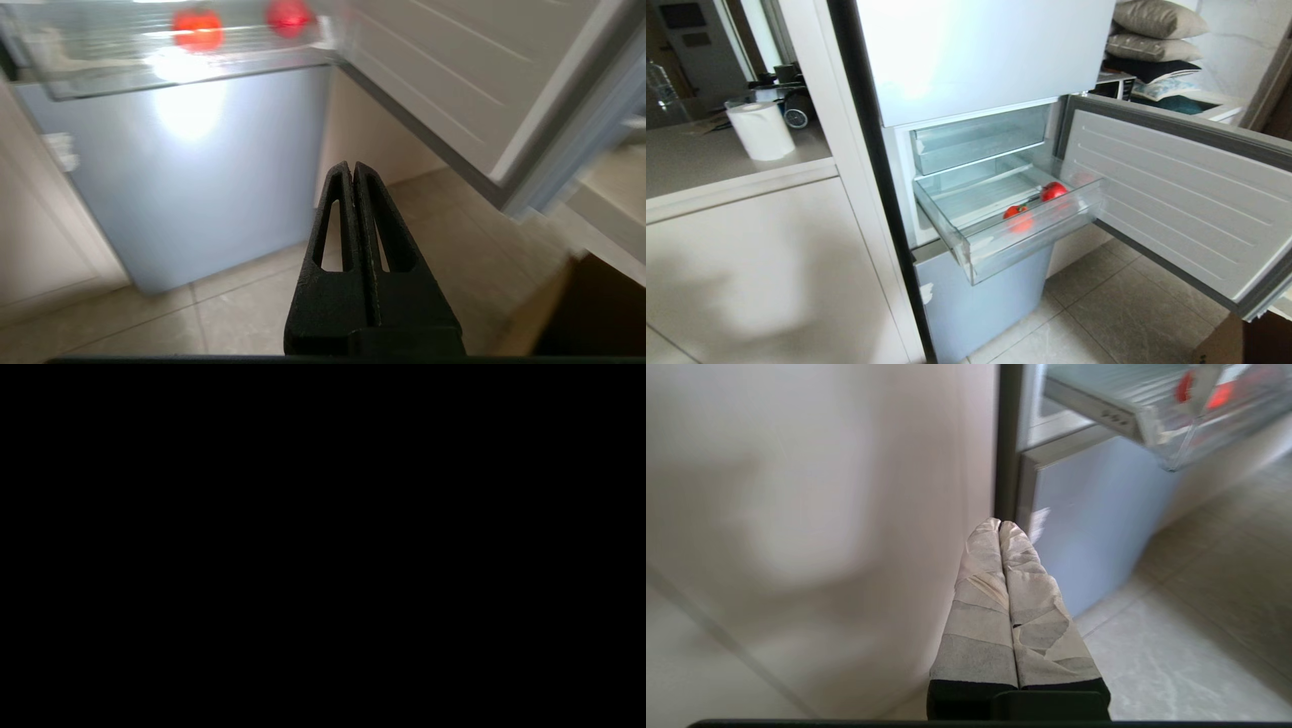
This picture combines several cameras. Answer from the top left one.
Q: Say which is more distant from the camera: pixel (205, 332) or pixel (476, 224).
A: pixel (476, 224)
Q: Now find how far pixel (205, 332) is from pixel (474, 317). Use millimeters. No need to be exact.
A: 938
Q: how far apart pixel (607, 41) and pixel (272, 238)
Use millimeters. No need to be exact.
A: 1054
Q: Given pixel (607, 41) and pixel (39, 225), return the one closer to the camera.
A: pixel (607, 41)
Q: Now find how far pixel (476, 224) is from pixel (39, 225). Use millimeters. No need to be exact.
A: 1561
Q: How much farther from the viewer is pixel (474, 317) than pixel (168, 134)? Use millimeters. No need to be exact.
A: 459
